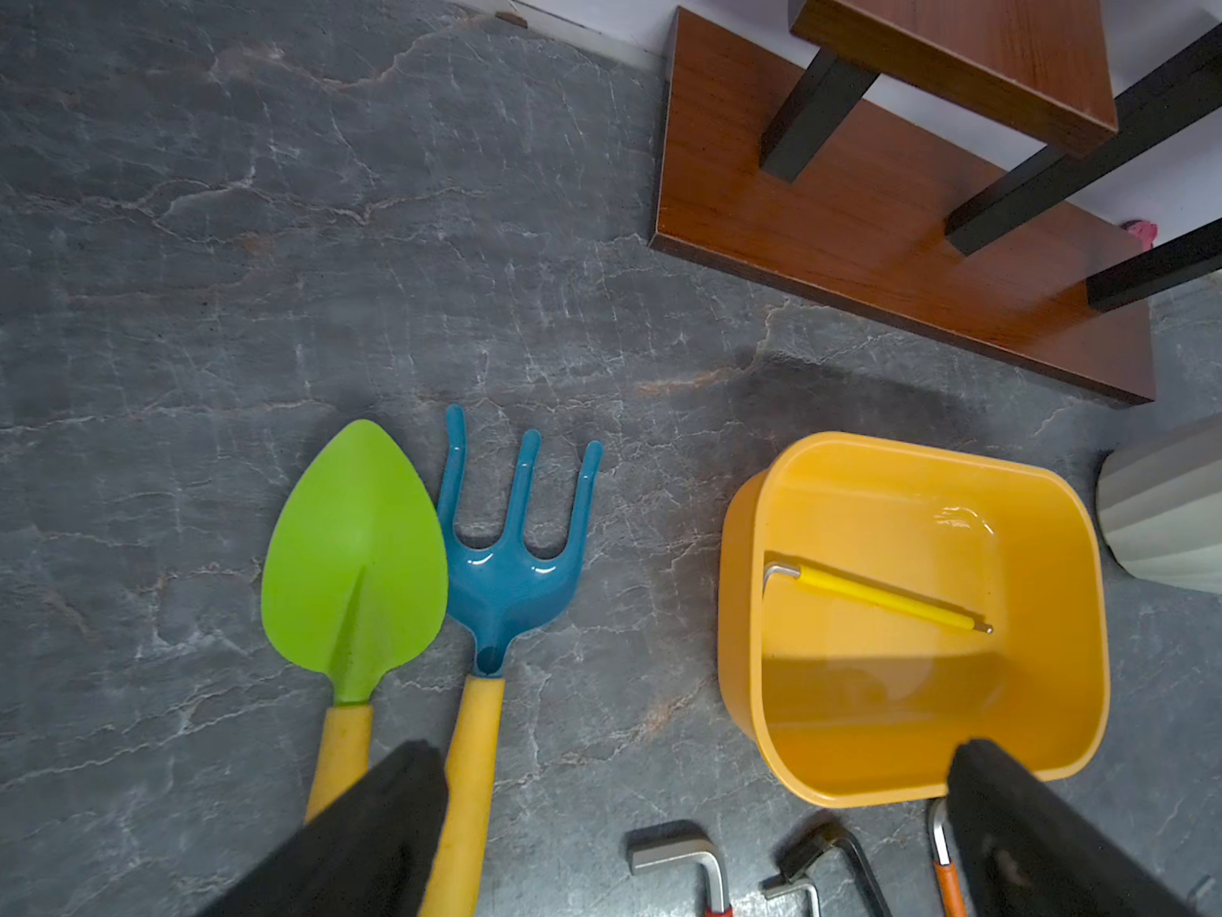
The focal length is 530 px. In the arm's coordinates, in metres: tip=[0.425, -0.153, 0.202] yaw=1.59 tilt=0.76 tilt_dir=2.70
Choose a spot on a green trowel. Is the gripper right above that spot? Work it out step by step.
Green trowel: at (357, 577)
Spot straight below the gripper: (540, 651)
Offset right in the picture ≈ -0.080 m
Offset up in the picture ≈ 0.033 m
Picture right, in the arm's axes = (cos(yaw), sin(yaw)) = (cos(1.59), sin(1.59)) = (-0.019, 1.000)
Picture up, in the arm's axes = (-sin(yaw), cos(yaw)) = (-1.000, -0.019)
Move = offset right × picture right + offset up × picture up = -0.080 × (-0.019, 1.000) + 0.033 × (-1.000, -0.019) = (-0.031, -0.081) m
New position = tip + move = (0.425, -0.153) + (-0.031, -0.081) = (0.394, -0.234) m
Length of the move = √((-0.031)² + (-0.081)²) = 0.087 m
Lined up (within 0.02 m)? 0.087 ≥ 0.02, so no
